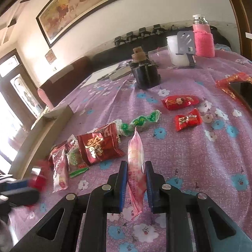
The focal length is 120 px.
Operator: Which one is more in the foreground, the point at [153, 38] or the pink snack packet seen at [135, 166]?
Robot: The pink snack packet seen at [135, 166]
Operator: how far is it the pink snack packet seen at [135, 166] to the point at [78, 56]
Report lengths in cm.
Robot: 228.5 cm
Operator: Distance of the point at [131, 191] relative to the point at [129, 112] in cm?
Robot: 16.6 cm
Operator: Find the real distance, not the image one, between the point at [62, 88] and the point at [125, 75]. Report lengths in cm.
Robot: 126.6 cm
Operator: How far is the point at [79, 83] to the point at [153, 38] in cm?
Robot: 115.5 cm
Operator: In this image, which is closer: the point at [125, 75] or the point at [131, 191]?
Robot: The point at [131, 191]
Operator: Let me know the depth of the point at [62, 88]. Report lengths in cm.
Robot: 135.6 cm
